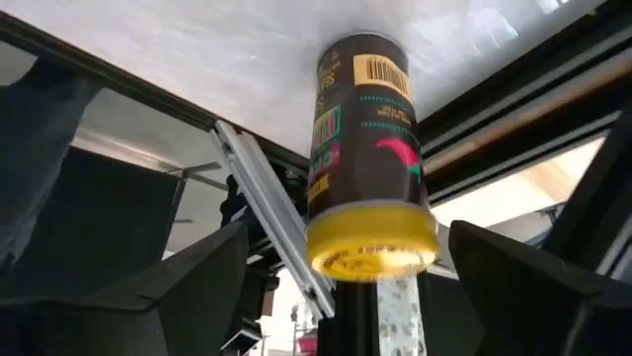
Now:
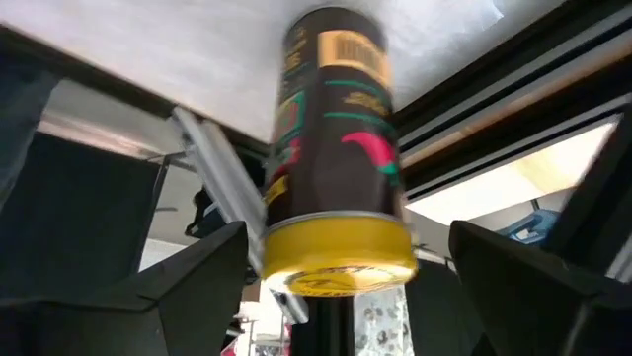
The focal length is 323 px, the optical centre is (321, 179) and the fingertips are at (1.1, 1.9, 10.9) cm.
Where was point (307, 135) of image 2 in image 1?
[345, 142]
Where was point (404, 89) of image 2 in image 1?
[424, 103]
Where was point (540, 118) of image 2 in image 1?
[544, 131]
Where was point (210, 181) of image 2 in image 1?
[248, 186]
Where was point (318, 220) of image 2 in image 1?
[356, 208]
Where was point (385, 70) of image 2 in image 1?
[408, 88]
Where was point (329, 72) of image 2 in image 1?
[362, 90]
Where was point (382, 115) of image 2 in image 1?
[407, 125]
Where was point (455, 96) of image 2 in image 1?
[469, 110]
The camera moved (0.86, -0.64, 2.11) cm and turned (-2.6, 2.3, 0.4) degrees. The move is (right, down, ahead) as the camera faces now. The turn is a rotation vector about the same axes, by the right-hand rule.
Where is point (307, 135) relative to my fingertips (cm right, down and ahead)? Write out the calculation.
Same point in image 1: (345, 142)
Lens distortion: small
Without the rotation = (345, 142) rotated by (2.6, -2.3, -0.4) degrees = (332, 127)
Parallax in x = 332 - 307 = 25 px
Pixels from centre = 332 - 321 = 11 px
Depth = (focal length × move right - pixels from centre × move ahead) / parallax = (323 × 0.86 - 11 × 2.11) / 25 = (277.78 - 23.21) / 25 = 254.57 / 25 = 10.2 cm
Right of the camera = (x - centre x) × depth / focal length = (307 - 321) × 10.2 / 323 = -0.4 cm
Down from the camera = (y - centre y) × depth / focal length = (135 - 179) × 10.2 / 323 = -1.4 cm
From the fingertips = (right, down, depth) - fingertips = (-0.4, -1.4, 10.2) - (1.1, 1.9, 10.9) = (-1.5, -3.3, -0.7) cm
Is that point where the fingertips would close? no
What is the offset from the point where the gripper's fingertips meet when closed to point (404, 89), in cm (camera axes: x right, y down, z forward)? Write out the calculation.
Same point in image 1: (424, 103)
Lens distortion: small
Without the rotation = (424, 103) rotated by (2.6, -2.3, -0.4) degrees = (410, 88)
Parallax in x = 410 - 404 = 6 px, too small to triangulate
Estimated depth ≈ 18.0 cm
Right of the camera = (x - centre x) × depth / focal length = (404 - 321) × 18.0 / 323 = 4.6 cm
Down from the camera = (y - centre y) × depth / focal length = (89 - 179) × 18.0 / 323 = -5.0 cm
From the fingertips = (right, down, depth) - fingertips = (4.6, -5.0, 18.0) - (1.1, 1.9, 10.9) = (3.5, -6.9, 7.1) cm
Is that point where the fingertips would close? no
